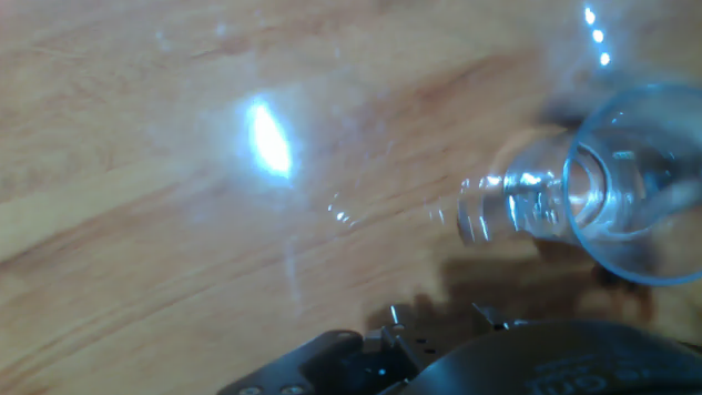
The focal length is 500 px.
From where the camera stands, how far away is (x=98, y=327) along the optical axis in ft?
1.17

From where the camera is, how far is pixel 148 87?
355 millimetres

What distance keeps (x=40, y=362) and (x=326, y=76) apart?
285mm

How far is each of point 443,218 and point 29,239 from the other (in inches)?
11.47

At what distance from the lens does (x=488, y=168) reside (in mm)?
358

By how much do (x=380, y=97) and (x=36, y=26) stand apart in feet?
0.81

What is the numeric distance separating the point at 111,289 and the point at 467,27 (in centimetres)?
31.2

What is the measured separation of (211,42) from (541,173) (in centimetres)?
25.1

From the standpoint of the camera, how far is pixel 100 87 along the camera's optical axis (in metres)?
0.35

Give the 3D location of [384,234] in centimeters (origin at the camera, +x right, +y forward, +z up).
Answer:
(2.4, 35.8, -2.7)

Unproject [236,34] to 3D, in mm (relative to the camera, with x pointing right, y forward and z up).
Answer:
(-80, 356, 114)

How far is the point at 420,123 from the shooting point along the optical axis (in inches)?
14.08

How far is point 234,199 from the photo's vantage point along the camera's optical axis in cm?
35.6

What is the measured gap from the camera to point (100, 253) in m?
0.36

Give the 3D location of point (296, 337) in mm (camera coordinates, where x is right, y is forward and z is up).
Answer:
(-39, 357, -100)

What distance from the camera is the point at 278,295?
357 millimetres

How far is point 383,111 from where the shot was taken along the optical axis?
0.36 meters

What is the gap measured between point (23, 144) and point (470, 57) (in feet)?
1.05
